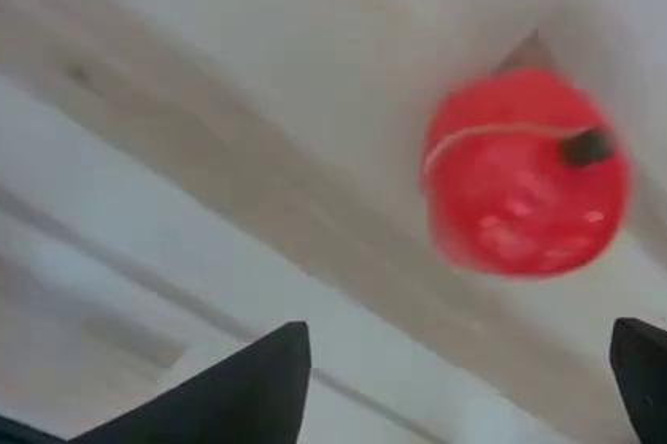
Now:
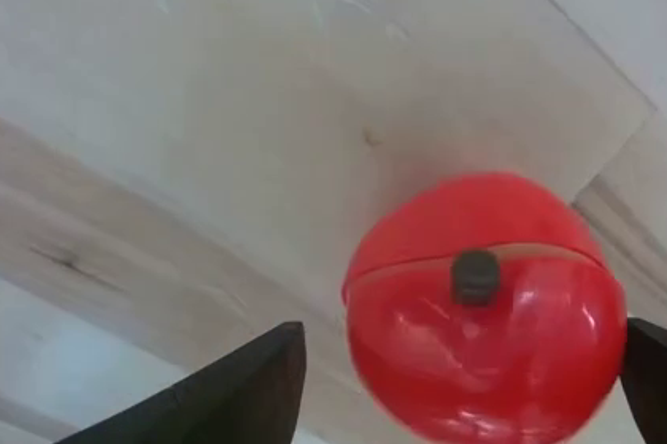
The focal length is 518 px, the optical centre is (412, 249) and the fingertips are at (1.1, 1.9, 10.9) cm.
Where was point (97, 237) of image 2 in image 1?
[104, 56]
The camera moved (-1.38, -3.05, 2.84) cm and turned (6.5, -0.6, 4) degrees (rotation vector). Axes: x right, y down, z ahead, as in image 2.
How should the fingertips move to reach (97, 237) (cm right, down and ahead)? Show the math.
Same point in image 1: (104, 56)
Lens distortion: small
With the camera's turn undone = (104, 56) rotated by (-6.5, 0.6, -4) degrees = (111, 142)
Disparity in y = 142 - 237 = -95 px
Pixels from centre = 142 - 249 = -107 px
Depth = (focal length * move down - pixels from centre * move ahead) / disparity = (518 * (-3.05) - (-107) * 2.84) / (-95) = (-1579.9 - (-303.88)) / (-95) = -1276.02 / (-95) = 13.4 cm
Right of the camera = (x - centre x) * depth / focal length = (97 - 412) * 13.4 / 518 = -8.1 cm
Down from the camera = (y - centre y) * depth / focal length = (237 - 249) * 13.4 / 518 = -0.3 cm
Offset = (right, down, depth) - fingertips = (-8.1, -0.3, 13.4) - (1.1, 1.9, 10.9) = (-9.2, -2.2, 2.5) cm
Would the fingertips close on that exact spot? no
